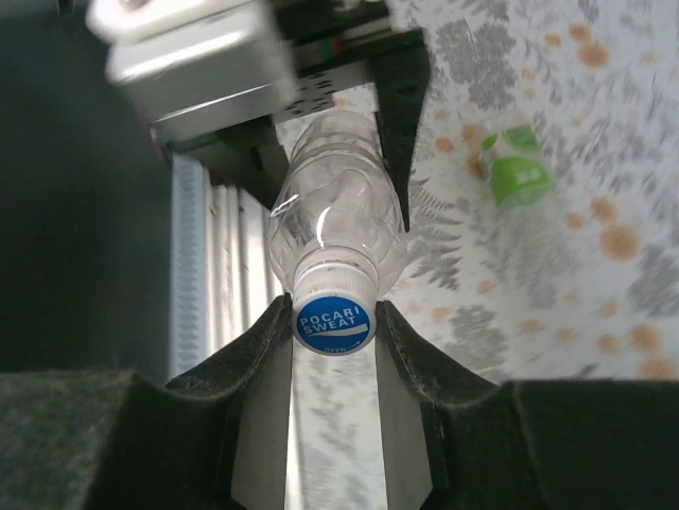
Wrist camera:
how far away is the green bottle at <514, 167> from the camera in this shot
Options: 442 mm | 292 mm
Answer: 442 mm
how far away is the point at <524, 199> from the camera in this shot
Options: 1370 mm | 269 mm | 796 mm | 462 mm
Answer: 462 mm
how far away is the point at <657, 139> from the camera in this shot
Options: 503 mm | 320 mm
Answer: 503 mm
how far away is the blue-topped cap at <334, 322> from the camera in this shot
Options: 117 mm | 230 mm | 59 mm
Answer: 117 mm
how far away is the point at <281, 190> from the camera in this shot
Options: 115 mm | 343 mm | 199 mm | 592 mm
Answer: 199 mm
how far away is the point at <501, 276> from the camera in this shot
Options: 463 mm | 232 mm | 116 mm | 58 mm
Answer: 463 mm
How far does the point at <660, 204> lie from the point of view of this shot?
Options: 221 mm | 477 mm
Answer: 477 mm
